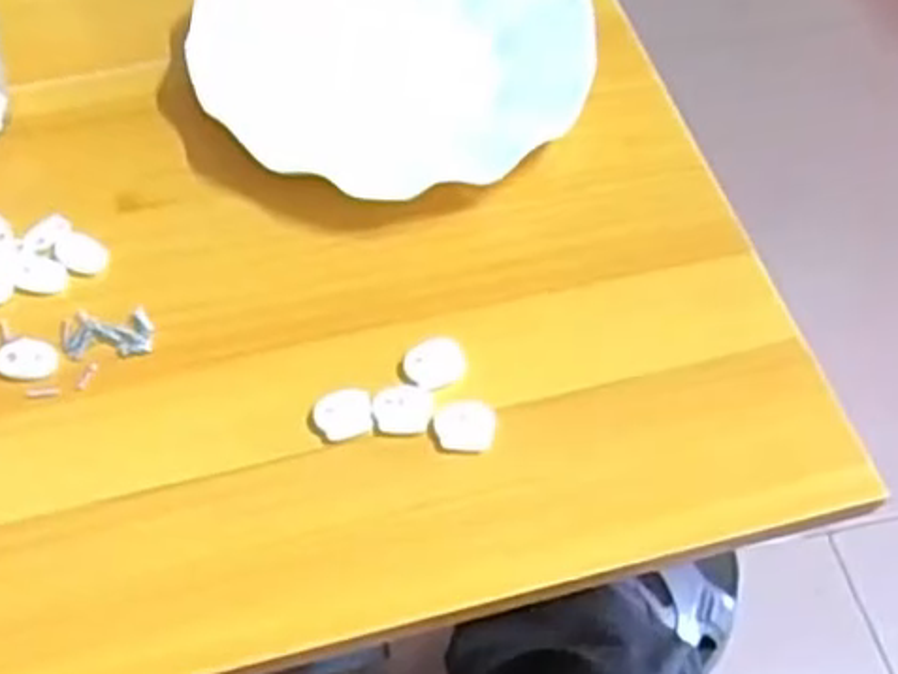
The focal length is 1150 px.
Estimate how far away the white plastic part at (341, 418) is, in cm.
44.8
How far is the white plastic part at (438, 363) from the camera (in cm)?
45.9
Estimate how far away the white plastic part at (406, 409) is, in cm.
44.9
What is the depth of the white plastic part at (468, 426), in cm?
44.5
